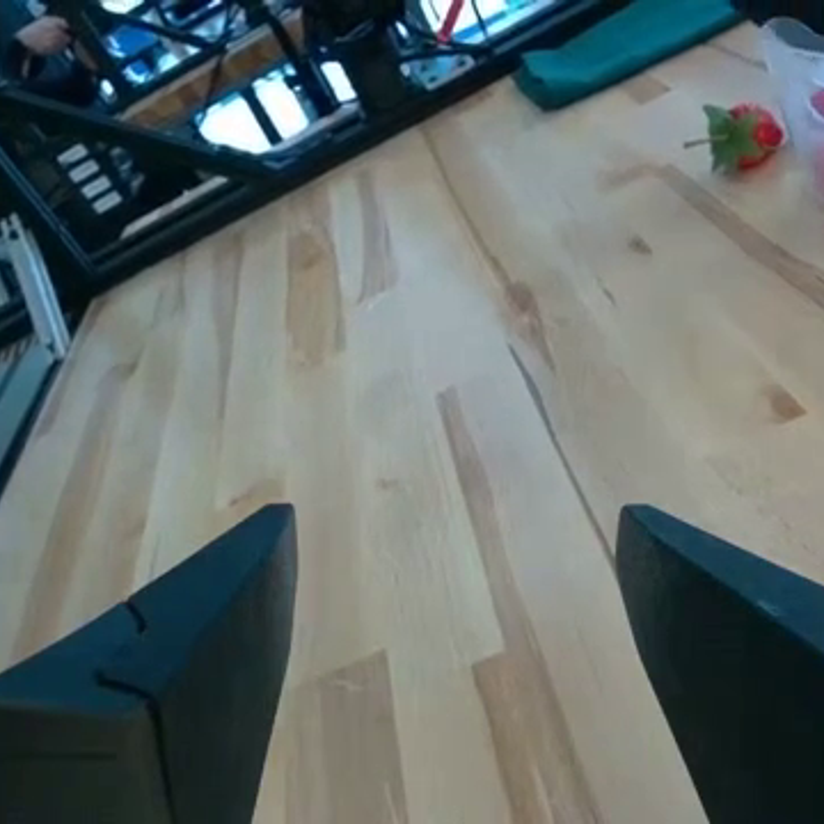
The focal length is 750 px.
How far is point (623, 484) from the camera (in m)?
0.282
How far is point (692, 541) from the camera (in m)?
0.092
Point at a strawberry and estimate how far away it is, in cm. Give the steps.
Position in the image: (747, 136)
Edges: (706, 113), (766, 159)
Apparent span = √((766 − 706)² + (159 − 113)²) = 76 px
Real span ≈ 4.0 cm
Depth = focal length × real span / apparent span = 750 × 4.0 / 76 = 39.5 cm
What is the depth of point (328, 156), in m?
0.717
